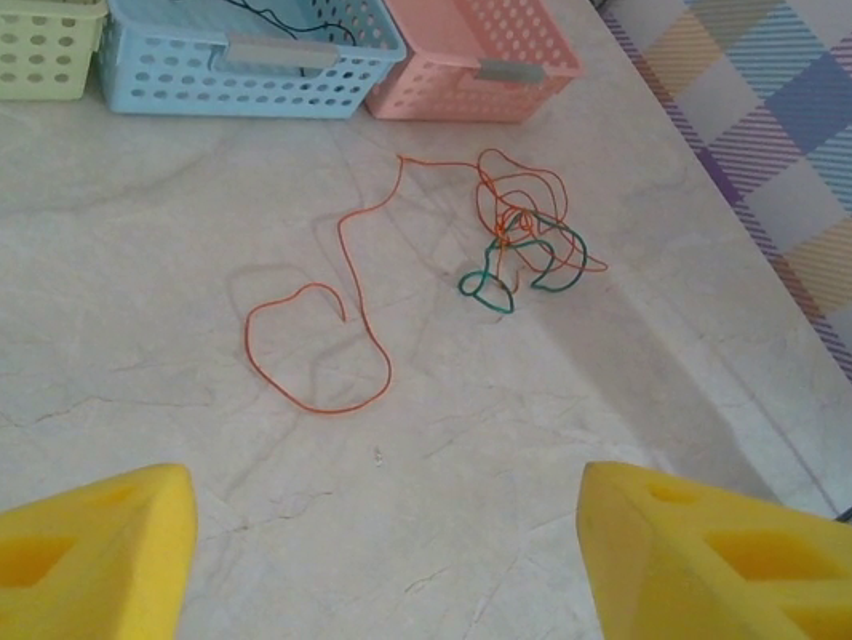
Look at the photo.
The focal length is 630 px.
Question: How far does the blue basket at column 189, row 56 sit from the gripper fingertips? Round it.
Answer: 0.36 m

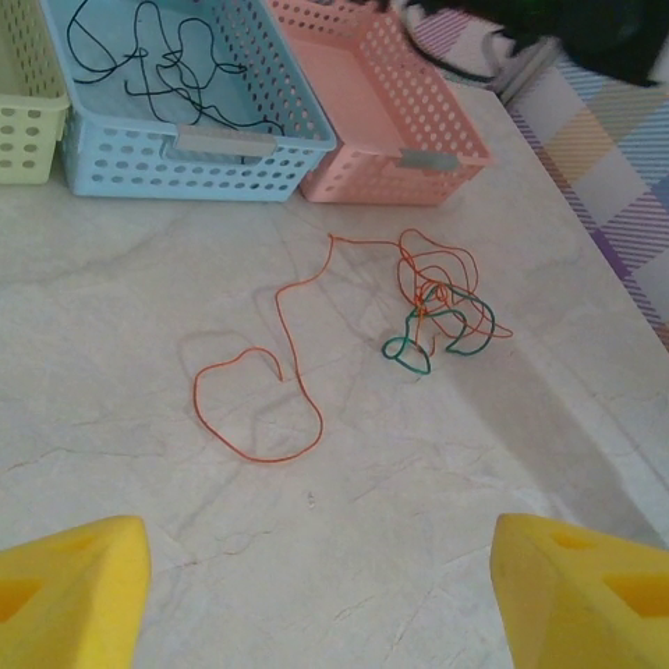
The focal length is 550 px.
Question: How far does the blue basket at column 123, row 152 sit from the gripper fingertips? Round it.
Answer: 0.36 m

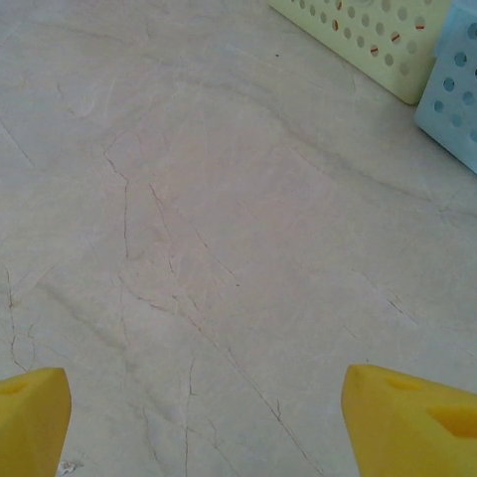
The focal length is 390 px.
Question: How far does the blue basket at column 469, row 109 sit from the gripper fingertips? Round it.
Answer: 0.22 m

